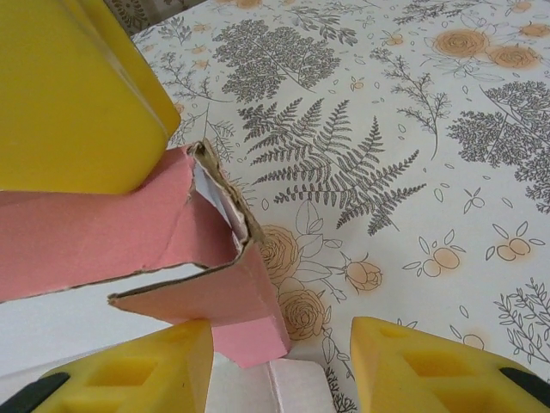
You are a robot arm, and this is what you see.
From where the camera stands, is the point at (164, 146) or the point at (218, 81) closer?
The point at (164, 146)
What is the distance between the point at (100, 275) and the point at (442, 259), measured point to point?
6.6 in
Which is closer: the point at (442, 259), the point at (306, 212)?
The point at (442, 259)
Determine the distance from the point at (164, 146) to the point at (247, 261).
1.1 in
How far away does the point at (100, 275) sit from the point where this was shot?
2.6 in
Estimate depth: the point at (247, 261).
2.8 in
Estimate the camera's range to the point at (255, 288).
3.2 in
